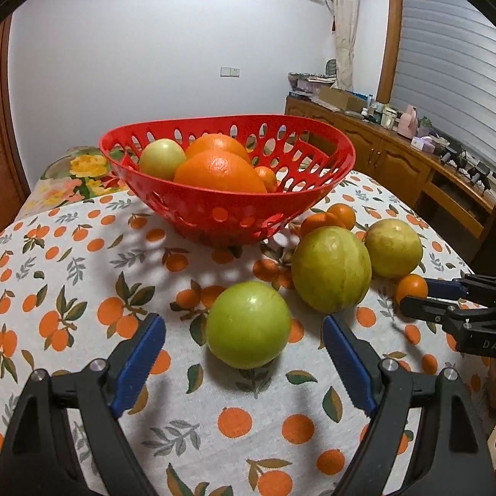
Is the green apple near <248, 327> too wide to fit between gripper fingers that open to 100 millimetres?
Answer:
No
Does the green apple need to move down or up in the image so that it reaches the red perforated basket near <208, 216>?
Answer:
up
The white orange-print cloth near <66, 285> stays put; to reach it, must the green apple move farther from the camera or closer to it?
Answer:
farther
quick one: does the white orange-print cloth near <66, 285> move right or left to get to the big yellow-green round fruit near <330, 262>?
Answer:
right
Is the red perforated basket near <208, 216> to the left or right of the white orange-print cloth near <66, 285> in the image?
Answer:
right
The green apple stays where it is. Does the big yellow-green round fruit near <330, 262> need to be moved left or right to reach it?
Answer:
left
